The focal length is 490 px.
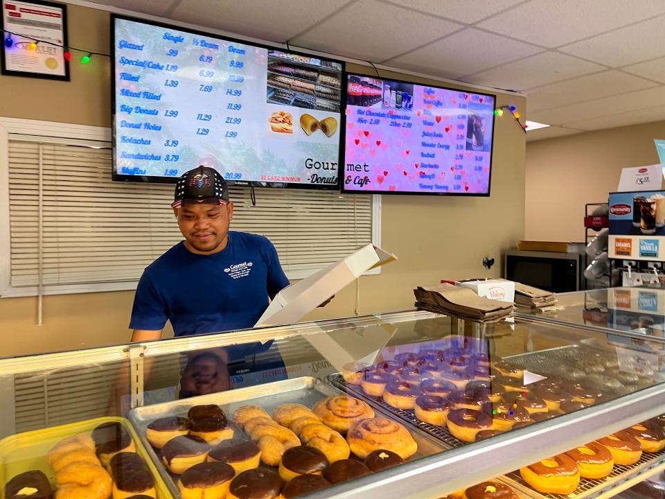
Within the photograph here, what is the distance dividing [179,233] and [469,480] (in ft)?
8.22

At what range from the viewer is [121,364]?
112 centimetres

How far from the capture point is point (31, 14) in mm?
2416

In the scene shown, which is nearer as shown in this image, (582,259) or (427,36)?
(427,36)

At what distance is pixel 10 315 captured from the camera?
8.10 feet

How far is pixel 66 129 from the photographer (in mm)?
2543

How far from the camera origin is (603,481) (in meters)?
1.13

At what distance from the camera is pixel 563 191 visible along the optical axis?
6.74m

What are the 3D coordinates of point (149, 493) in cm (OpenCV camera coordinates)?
(-28, 38, 77)

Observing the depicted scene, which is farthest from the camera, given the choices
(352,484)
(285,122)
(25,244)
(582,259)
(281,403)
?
(582,259)

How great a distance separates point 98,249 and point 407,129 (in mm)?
2181

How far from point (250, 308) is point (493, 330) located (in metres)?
1.02

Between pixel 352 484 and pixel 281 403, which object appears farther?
pixel 281 403

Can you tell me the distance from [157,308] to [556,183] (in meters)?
6.30

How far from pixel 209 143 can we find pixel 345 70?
1.08 m

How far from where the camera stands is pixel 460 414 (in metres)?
1.01

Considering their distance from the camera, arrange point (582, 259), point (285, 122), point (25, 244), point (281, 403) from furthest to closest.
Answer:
point (582, 259)
point (285, 122)
point (25, 244)
point (281, 403)

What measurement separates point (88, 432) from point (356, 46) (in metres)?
2.92

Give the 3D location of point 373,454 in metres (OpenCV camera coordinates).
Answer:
(0.07, 0.34, 0.83)

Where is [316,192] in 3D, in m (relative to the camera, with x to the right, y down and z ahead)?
(-0.11, -0.40, 3.42)

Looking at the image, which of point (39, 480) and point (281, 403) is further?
point (281, 403)

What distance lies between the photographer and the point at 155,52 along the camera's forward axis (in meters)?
2.55

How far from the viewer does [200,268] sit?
1.99 metres
